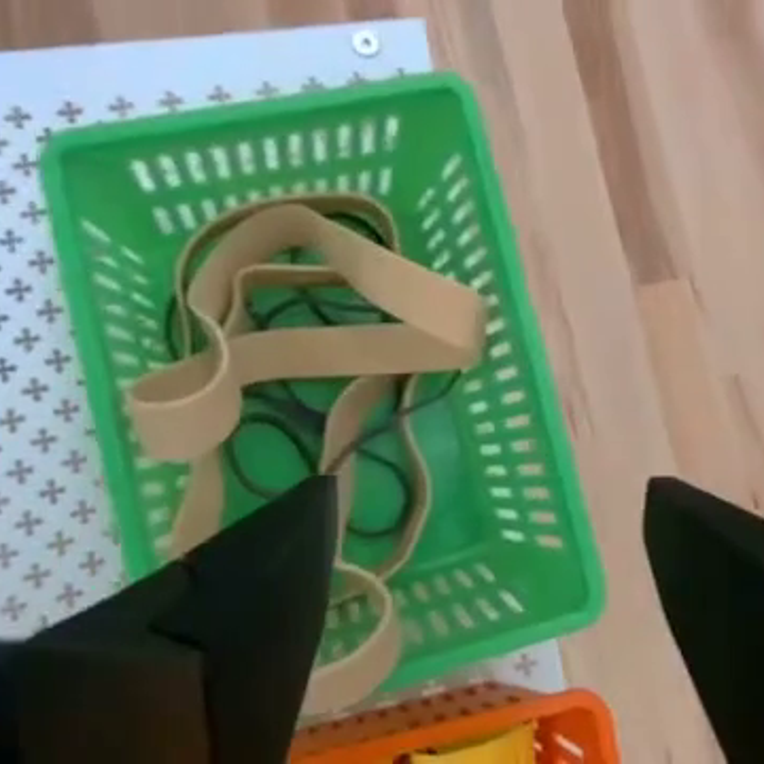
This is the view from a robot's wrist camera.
Prompt: In the camera on the hand, the green tray at pixel column 474, row 554 is how much up or down from the gripper center line? Round it.
Response: down: 8 centimetres

Prompt: What's the camera depth reading for the green tray at pixel column 474, row 554? Round it.
Response: 23 centimetres

